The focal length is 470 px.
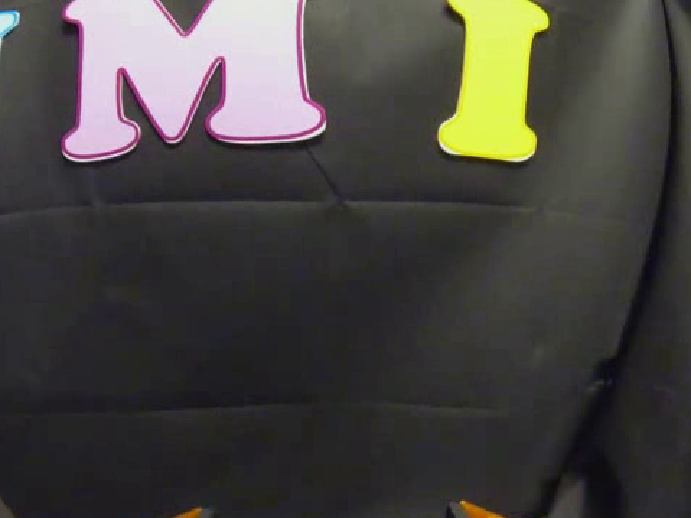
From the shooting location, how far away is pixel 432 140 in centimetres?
61.3

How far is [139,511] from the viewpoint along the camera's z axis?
26.27 inches

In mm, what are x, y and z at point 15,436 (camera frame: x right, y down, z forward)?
(-566, 318, 604)

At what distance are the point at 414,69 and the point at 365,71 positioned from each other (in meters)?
0.07

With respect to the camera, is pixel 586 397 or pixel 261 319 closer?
pixel 261 319

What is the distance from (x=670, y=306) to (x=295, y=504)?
0.75 meters

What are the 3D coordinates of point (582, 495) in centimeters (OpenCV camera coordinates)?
(50.0, 53.3, 76.7)

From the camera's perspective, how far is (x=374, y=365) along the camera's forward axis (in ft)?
2.21

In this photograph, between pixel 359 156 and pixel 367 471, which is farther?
pixel 367 471

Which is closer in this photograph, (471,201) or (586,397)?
(471,201)

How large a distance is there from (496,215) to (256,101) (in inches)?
14.57

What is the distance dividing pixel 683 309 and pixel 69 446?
1042 millimetres

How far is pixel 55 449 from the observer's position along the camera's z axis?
620 millimetres

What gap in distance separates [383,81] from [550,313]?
0.47 metres

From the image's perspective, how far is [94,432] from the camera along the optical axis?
0.63m

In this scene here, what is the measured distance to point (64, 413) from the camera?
613 mm

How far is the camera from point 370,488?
725 mm

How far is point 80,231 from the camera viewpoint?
0.57 meters

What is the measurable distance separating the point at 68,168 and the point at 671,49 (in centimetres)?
98.2

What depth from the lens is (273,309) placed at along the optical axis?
63.4cm

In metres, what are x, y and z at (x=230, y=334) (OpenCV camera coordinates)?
(-0.160, 0.116, 0.632)
